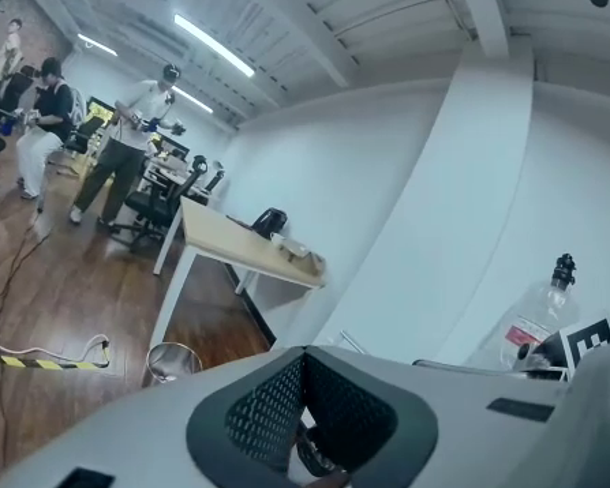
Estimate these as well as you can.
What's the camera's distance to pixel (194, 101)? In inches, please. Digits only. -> 159.1
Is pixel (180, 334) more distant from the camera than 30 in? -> yes
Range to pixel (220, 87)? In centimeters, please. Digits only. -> 392.0
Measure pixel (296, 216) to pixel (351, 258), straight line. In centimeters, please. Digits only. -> 82.2
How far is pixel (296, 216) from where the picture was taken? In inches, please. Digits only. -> 80.4
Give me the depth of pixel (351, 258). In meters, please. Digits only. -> 1.443
